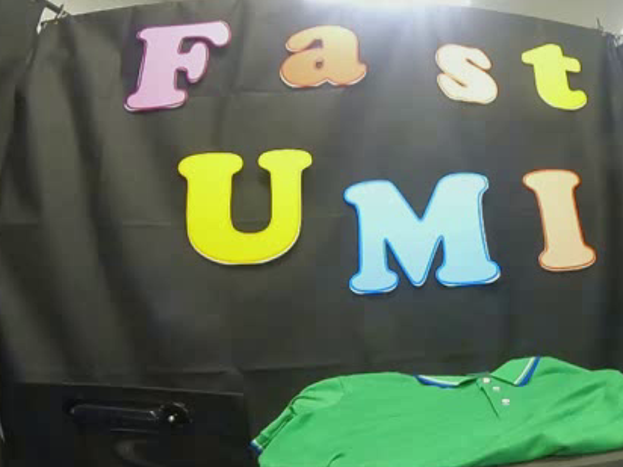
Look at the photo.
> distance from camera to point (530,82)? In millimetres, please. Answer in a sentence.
The camera sees point (530,82) at a depth of 1271mm.
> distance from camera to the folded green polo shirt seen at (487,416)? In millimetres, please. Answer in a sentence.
The camera sees the folded green polo shirt seen at (487,416) at a depth of 385mm.
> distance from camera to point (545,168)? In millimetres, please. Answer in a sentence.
The camera sees point (545,168) at a depth of 1186mm.
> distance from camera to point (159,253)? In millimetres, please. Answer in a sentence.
The camera sees point (159,253) at a depth of 1149mm.
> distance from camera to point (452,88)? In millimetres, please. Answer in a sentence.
The camera sees point (452,88) at a depth of 1270mm.
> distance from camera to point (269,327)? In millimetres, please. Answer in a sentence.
The camera sees point (269,327) at a depth of 1122mm.
